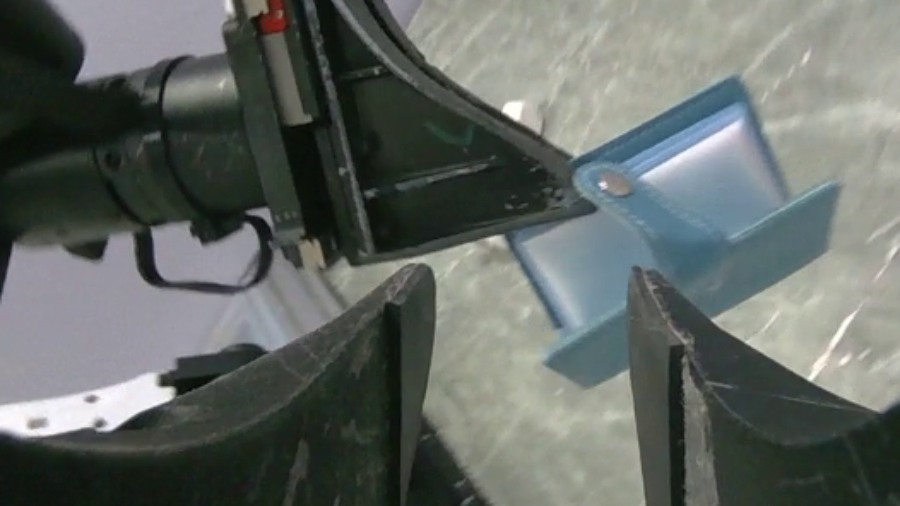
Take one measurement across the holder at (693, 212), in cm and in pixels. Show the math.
True size ≈ 6.9 cm
Edge pixels: (613, 139), (715, 315)
Size in the image = √((715 - 613)² + (315 - 139)²) = 203 px
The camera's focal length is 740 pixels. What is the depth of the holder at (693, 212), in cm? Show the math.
Distance from the camera = focal length · true size / size in the image = 740 · 6.9 / 203 = 25.2 cm
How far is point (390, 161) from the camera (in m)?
0.248
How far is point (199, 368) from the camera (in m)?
0.434
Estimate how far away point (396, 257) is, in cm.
25.5
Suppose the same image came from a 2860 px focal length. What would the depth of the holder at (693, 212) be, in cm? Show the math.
Distance from the camera = focal length · true size / size in the image = 2860 · 6.9 / 203 = 97.2 cm
